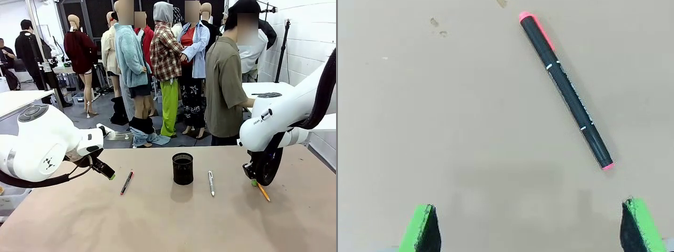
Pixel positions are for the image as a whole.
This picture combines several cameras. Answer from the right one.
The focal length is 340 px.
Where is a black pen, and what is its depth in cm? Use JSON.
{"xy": [567, 90], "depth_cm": 24.4}
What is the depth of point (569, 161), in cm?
24.5
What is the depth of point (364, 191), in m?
0.267
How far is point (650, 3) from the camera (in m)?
0.248
